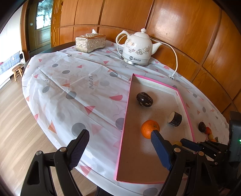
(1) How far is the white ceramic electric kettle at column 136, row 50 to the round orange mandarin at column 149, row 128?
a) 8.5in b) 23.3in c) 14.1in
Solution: c
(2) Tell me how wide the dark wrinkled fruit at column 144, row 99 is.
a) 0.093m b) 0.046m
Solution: b
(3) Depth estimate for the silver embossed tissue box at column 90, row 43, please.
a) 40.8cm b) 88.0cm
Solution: a
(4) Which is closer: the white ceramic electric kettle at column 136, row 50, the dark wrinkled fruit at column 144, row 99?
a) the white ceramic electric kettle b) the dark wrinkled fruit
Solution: b
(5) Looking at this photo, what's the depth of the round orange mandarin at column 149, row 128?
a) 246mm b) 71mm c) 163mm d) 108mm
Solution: c
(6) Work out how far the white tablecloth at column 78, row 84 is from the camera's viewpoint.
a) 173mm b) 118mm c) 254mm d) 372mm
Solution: c
